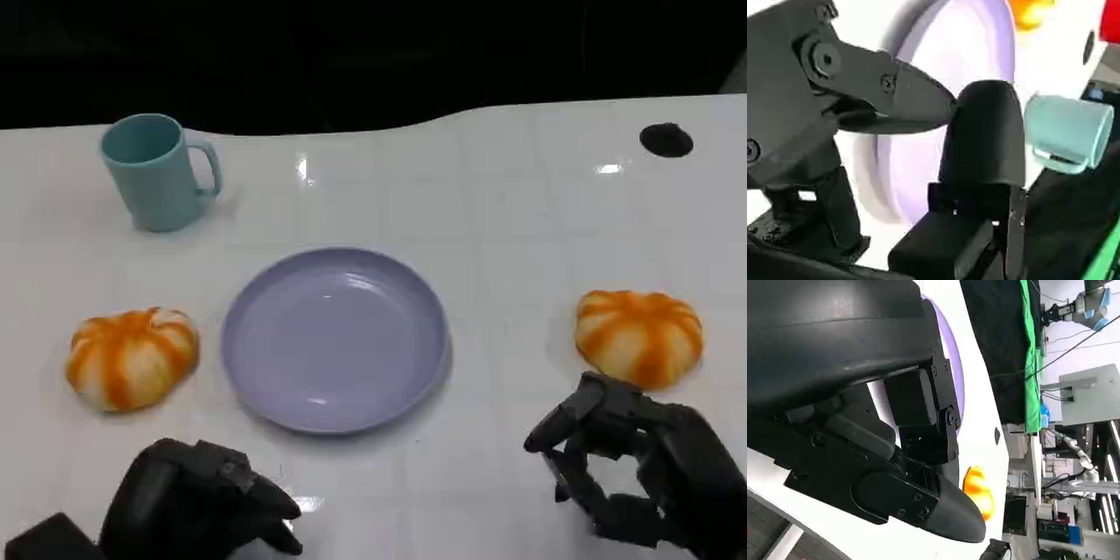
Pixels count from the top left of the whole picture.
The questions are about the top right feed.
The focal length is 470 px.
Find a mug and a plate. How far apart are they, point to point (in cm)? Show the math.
Mug: pixel (1069, 135), depth ≈ 55.9 cm
Plate: pixel (960, 46), depth ≈ 38.4 cm
Offset in the image plane ≈ 14.1 cm
Depth offset = 55.9 − 38.4 = 17.5 cm
Distance = √(offset in the image plane² + depth offset²) = √(14.1² + 17.5²) = 22.5 cm
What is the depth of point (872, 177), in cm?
33.2
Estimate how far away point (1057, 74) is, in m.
0.66
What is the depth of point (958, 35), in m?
0.37
